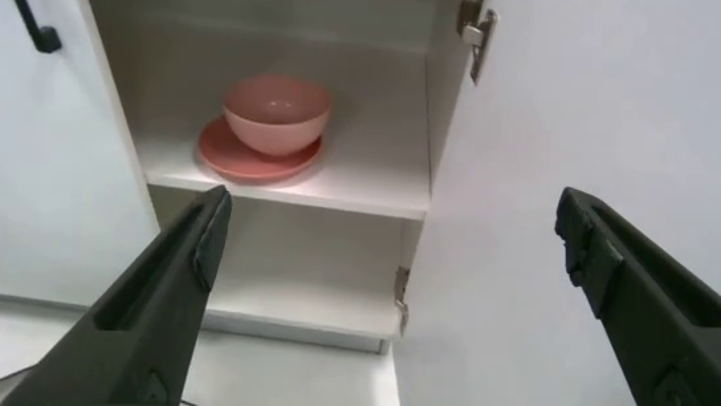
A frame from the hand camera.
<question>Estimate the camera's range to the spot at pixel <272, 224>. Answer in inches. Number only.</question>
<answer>32.7</answer>
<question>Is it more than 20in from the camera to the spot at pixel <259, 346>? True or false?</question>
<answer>true</answer>
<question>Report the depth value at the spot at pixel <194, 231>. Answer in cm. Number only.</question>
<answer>8.9</answer>
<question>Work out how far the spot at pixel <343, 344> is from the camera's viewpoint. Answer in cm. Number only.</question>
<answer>79.8</answer>
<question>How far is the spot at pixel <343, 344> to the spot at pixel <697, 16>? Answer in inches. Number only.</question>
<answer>28.9</answer>
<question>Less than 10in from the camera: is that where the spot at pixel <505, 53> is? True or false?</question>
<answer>false</answer>
